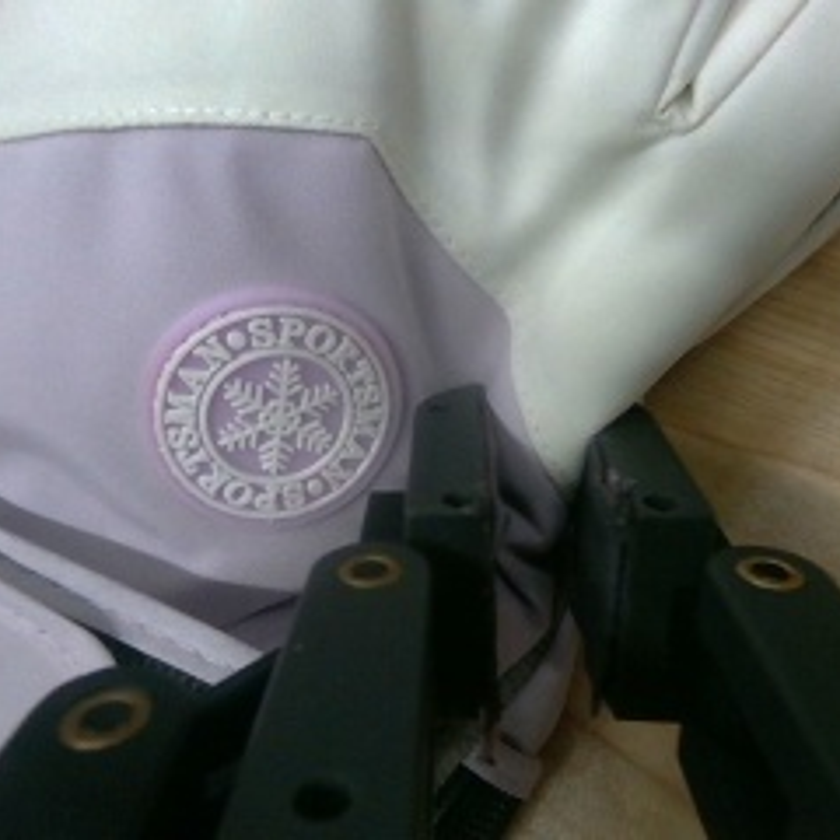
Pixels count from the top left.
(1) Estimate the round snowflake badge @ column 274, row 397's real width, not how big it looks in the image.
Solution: roughly 2.8cm
